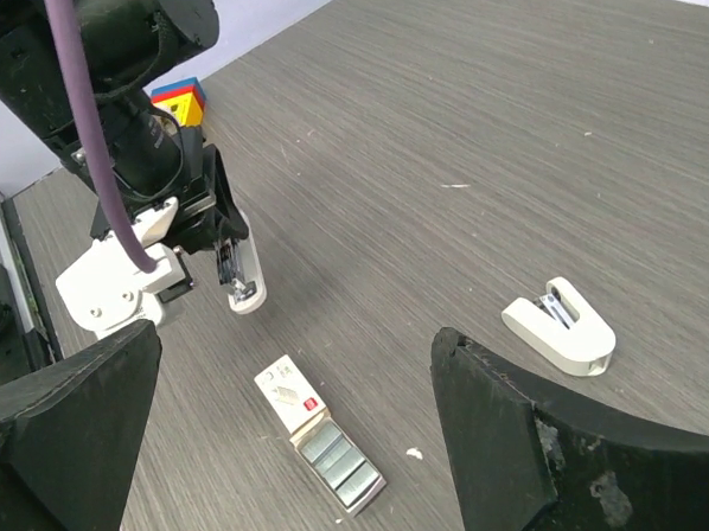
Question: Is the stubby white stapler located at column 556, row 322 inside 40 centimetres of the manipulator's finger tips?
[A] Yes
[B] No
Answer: [A]

